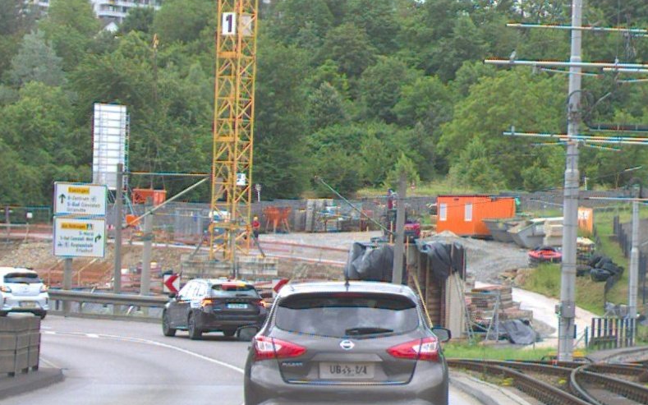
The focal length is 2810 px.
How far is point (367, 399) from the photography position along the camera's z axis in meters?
23.0

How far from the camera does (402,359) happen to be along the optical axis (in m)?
23.1

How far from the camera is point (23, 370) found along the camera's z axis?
37.6 metres

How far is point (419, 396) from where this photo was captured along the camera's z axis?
2298 centimetres

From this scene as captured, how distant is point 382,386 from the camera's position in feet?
75.7

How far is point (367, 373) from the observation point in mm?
23077
